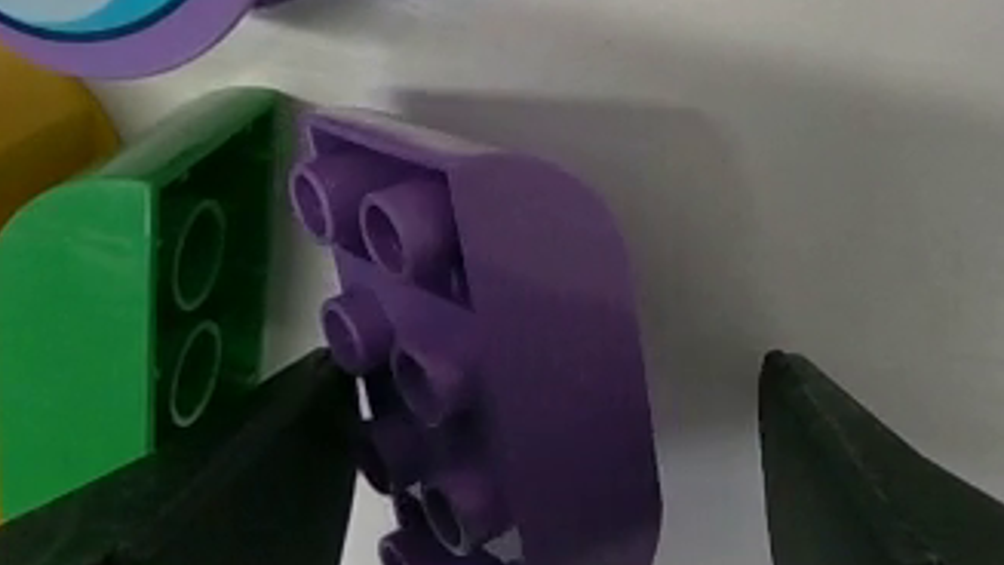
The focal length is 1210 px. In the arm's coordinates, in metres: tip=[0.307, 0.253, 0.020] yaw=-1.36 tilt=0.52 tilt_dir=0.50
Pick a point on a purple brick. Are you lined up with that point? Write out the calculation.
Purple brick: at (483, 314)
Where the gripper would land: (553, 383)
Offset right in the image ≈ -0.002 m
Offset up in the image ≈ 0.021 m
Image right, in the arm's axes = (cos(yaw), sin(yaw)) = (cos(-1.36), sin(-1.36)) = (0.209, -0.978)
Image up, in the arm's axes = (-sin(yaw), cos(yaw)) = (0.978, 0.209)
Move = offset right · image right + offset up · image up = -0.002 · (0.209, -0.978) + 0.021 · (0.978, 0.209) = (0.020, 0.006) m
New position = tip + move = (0.307, 0.253) + (0.020, 0.006) = (0.327, 0.259) m
Distance to move = √(0.020² + 0.006²) = 0.021 m
Lined up (within 0.02 m)? 0.021 ≥ 0.02, so no
